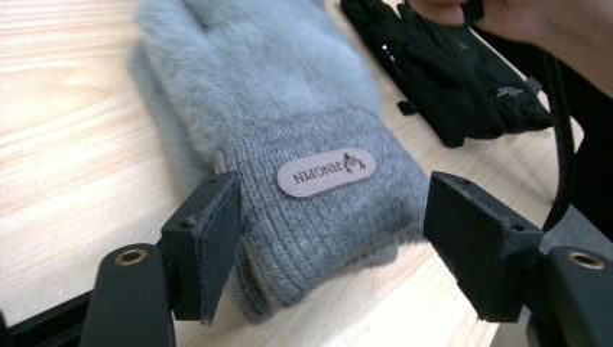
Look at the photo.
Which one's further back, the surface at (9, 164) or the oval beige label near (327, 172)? surface at (9, 164)
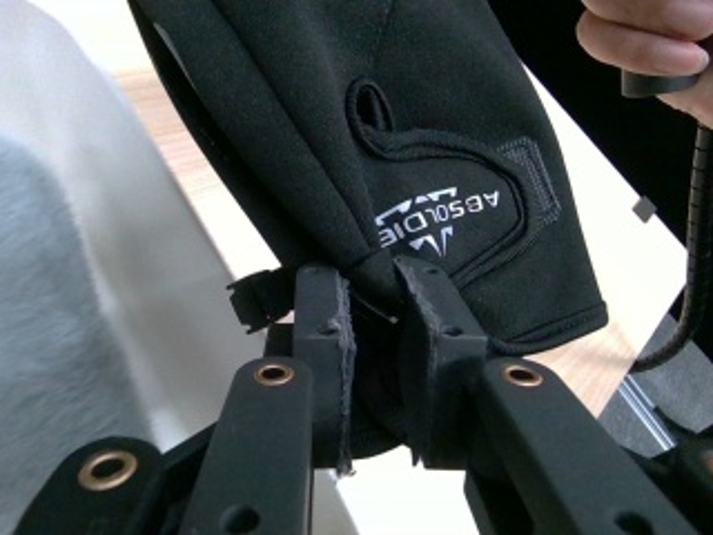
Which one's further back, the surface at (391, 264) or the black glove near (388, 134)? black glove near (388, 134)
